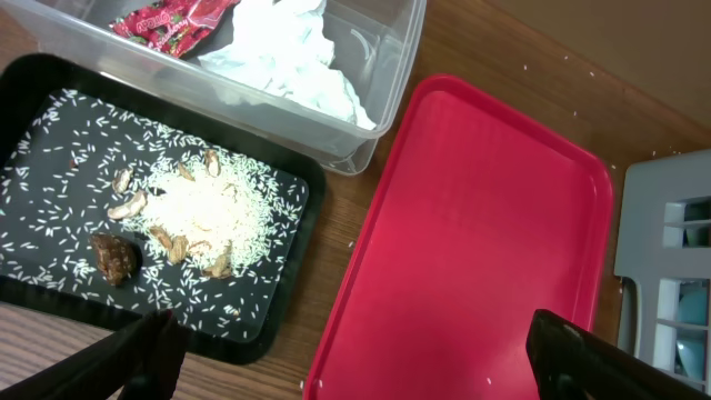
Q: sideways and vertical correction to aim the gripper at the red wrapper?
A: Left 18.2 cm and up 7.4 cm
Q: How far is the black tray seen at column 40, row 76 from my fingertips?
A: 36.9 cm
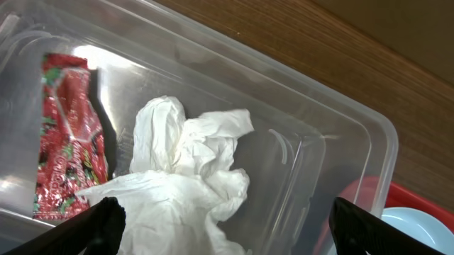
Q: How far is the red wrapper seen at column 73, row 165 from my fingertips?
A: 16.0 cm
